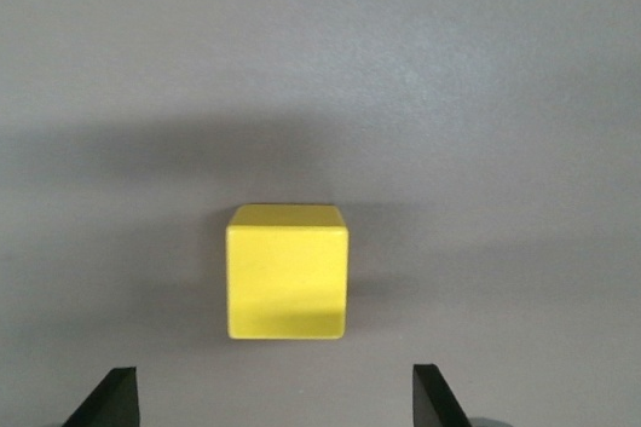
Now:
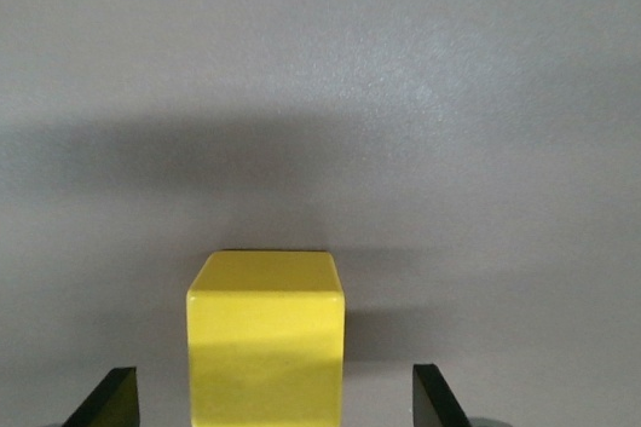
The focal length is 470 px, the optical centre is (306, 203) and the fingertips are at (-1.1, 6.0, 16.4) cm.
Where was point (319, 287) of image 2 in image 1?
[329, 224]
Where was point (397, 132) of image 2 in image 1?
[390, 108]
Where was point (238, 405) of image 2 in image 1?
[265, 315]
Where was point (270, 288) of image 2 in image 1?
[291, 225]
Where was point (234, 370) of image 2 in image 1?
[263, 287]
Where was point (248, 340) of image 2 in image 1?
[274, 263]
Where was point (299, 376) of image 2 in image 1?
[312, 293]
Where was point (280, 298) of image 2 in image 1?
[300, 231]
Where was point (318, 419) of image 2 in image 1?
[327, 327]
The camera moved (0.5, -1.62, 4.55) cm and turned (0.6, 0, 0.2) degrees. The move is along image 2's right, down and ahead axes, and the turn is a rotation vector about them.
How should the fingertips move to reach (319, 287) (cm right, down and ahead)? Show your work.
In image 1: (329, 224)
Lens distortion: small
Without the rotation = (329, 224) rotated by (-0.6, 0, -0.2) degrees = (329, 229)
Parallax in y = 229 - 287 = -58 px
Pixels from centre = 229 - 203 = 26 px
Depth = (focal length × move down - pixels from centre × move ahead) / parallax = (470 × (-1.62) - 26 × 4.55) / (-58) = (-761.4 - 118.3) / (-58) = -879.7 / (-58) = 15.2 cm
Right of the camera = (x - centre x) × depth / focal length = (319 - 306) × 15.2 / 470 = 0.4 cm
Down from the camera = (y - centre y) × depth / focal length = (287 - 203) × 15.2 / 470 = 2.7 cm
Offset = (right, down, depth) - fingertips = (0.4, 2.7, 15.2) - (-1.1, 6.0, 16.4) = (1.5, -3.3, -1.2) cm
Is that point where the fingertips would close? no
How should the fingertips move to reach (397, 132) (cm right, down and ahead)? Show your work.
In image 1: (390, 108)
Lens distortion: small
Without the rotation = (390, 108) rotated by (-0.6, 0, -0.2) degrees = (390, 113)
Parallax in y = 113 - 132 = -19 px
Pixels from centre = 113 - 203 = -90 px
Depth = (focal length × move down - pixels from centre × move ahead) / parallax = (470 × (-1.62) - (-90) × 4.55) / (-19) = (-761.4 - (-409.5)) / (-19) = -351.9 / (-19) = 18.5 cm
Right of the camera = (x - centre x) × depth / focal length = (397 - 306) × 18.5 / 470 = 3.6 cm
Down from the camera = (y - centre y) × depth / focal length = (132 - 203) × 18.5 / 470 = -2.8 cm
Offset = (right, down, depth) - fingertips = (3.6, -2.8, 18.5) - (-1.1, 6.0, 16.4) = (4.7, -8.8, 2.1) cm
Is that point where the fingertips would close? no
